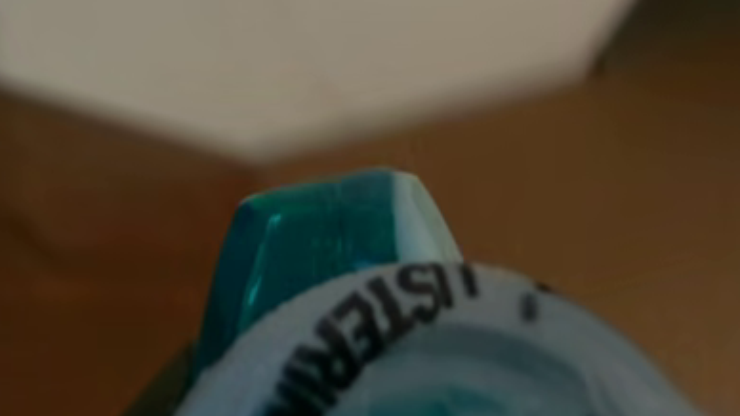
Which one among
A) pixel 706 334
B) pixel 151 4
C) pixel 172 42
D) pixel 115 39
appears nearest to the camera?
pixel 151 4

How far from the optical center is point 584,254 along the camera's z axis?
1.973 ft

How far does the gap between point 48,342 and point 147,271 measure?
0.120m

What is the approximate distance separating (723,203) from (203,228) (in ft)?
1.571

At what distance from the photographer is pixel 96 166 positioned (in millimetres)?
396

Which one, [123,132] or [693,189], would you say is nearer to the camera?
[123,132]

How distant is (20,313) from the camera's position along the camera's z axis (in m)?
0.304

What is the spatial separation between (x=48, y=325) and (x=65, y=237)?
0.053 meters

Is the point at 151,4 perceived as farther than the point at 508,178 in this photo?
No

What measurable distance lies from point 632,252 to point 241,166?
40.8 cm

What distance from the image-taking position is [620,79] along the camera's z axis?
618 mm

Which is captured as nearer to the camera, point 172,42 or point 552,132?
point 172,42

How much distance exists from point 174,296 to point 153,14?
250 millimetres

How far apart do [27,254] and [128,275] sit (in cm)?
10.0

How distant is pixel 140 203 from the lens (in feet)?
1.465

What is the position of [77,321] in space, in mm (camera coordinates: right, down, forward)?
(-166, 64, 348)

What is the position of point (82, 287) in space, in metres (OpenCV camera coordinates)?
(-0.169, 0.046, 0.360)

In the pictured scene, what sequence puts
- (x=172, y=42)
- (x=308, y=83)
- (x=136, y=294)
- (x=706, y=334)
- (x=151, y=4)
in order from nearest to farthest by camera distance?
(x=151, y=4), (x=172, y=42), (x=136, y=294), (x=308, y=83), (x=706, y=334)

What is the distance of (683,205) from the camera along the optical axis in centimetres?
59.3

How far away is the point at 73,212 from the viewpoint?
36.4 cm

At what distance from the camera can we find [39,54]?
292mm

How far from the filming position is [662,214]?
595 millimetres

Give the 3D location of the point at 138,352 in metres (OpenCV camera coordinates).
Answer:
(-0.152, 0.094, 0.406)
